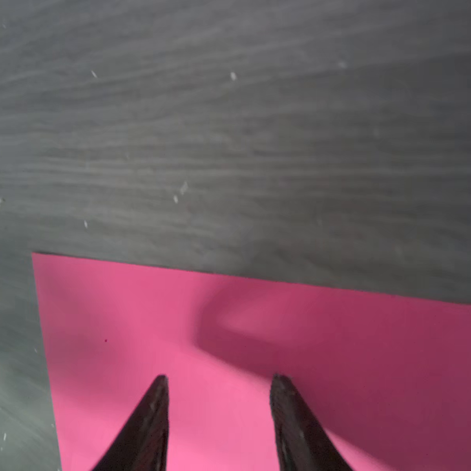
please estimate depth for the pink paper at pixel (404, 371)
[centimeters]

7.8 cm

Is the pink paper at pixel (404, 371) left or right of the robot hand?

right

